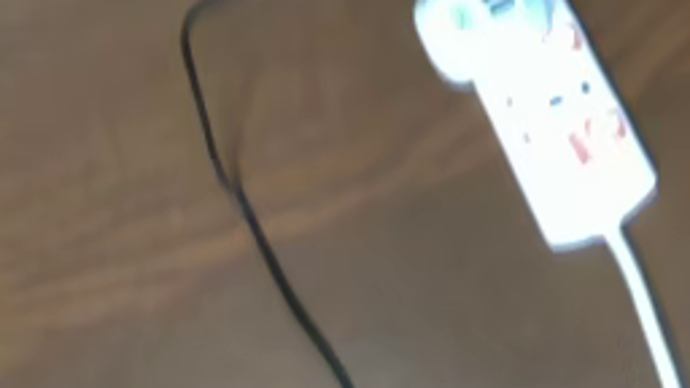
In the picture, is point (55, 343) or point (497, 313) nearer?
point (497, 313)

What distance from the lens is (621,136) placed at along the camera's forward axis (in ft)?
1.52

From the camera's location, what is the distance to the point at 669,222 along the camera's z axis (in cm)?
47.3

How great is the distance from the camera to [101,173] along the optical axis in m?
0.57

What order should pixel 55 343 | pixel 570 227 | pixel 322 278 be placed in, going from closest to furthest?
pixel 570 227, pixel 322 278, pixel 55 343

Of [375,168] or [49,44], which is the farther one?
[49,44]

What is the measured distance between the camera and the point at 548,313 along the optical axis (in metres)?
0.48

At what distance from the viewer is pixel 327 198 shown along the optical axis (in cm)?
52.6

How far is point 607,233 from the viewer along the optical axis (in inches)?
18.40

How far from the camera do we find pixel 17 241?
22.78 inches

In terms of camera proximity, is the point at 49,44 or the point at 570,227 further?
the point at 49,44

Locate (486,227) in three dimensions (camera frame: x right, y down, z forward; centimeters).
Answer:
(8.0, 1.9, 49.9)

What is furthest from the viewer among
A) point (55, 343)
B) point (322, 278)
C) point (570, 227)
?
point (55, 343)

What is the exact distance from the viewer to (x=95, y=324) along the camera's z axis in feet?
1.82

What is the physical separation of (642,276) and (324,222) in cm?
18.1

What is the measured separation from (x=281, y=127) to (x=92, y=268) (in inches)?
5.93

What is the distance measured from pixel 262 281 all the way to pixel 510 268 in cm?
14.7

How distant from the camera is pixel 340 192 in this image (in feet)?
1.72

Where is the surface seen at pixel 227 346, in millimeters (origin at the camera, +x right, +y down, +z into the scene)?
(-70, 90, 530)

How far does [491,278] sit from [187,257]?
18.6 centimetres

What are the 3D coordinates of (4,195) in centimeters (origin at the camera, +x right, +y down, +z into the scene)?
(-22.7, 0.0, 58.6)

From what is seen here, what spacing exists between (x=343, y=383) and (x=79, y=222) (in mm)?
202

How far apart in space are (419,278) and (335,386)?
78mm
